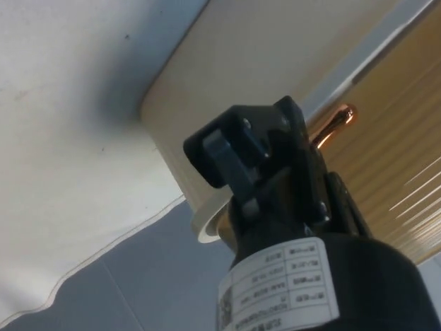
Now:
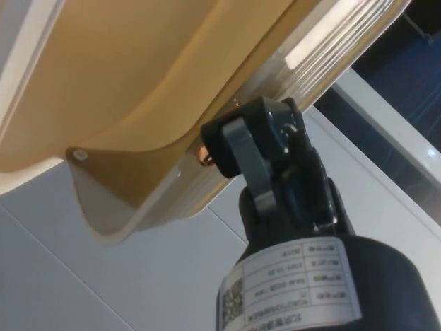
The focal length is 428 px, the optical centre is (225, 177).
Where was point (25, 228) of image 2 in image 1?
[125, 299]
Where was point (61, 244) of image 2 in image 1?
[154, 322]
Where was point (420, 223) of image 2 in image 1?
out of view
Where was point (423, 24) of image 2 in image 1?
out of view
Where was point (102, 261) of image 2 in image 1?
out of view
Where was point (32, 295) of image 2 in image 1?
out of view
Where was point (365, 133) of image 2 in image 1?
out of view
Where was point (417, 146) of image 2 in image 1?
out of view
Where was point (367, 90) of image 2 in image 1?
out of view
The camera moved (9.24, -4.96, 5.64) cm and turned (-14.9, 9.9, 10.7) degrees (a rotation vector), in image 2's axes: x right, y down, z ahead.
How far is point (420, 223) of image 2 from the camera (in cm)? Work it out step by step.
Same point in image 1: out of view, so can't triangulate
Depth by eye ≈ 132.5 cm
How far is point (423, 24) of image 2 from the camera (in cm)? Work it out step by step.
Same point in image 1: out of view, so can't triangulate
Depth by eye ≈ 205.2 cm
